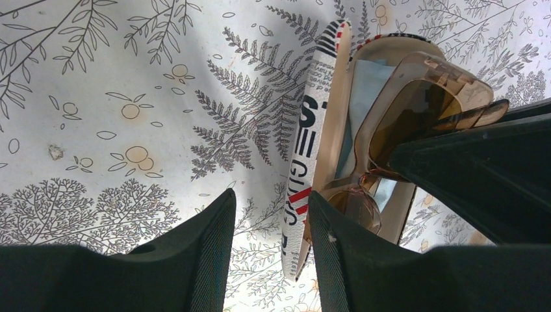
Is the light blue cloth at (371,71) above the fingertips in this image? yes
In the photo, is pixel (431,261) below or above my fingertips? below
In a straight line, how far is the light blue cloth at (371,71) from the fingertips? 3.8 inches
